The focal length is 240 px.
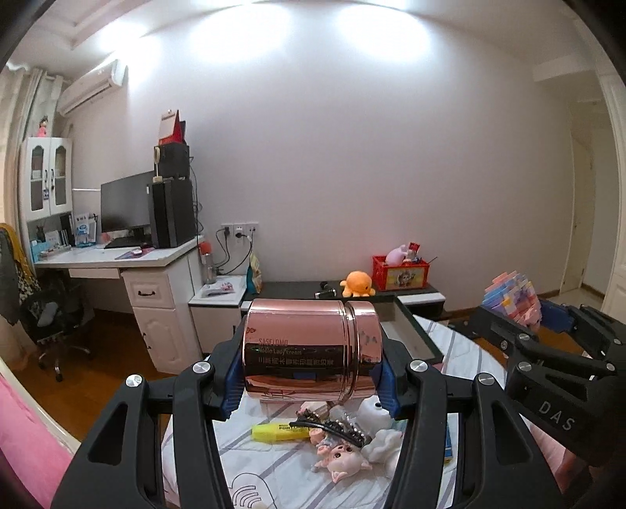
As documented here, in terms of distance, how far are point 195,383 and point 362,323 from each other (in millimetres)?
66

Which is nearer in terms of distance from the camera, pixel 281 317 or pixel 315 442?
pixel 281 317

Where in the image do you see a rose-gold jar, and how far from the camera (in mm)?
(311, 349), 83 mm

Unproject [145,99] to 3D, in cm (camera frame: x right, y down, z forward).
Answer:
(-118.1, -115.6, 117.4)

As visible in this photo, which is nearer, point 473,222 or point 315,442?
point 315,442

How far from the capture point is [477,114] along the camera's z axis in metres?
1.269

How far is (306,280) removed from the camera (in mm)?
1561

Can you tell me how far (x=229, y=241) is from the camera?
57.48 inches

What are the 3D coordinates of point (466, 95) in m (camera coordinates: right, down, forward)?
(1.219, -1.243, 1.227)

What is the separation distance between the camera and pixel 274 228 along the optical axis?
1469 mm

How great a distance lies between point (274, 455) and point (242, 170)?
4.685 ft

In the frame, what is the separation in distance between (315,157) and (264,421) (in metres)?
1.375

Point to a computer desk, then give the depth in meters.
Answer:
(114, 256), 1.024 meters

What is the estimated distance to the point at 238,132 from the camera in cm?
130.0

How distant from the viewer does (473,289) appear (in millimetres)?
1654

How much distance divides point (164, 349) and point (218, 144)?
125.0 cm

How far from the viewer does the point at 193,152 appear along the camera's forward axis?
51.79 inches

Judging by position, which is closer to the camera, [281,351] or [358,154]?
[281,351]

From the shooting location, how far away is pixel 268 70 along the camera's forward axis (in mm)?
1189
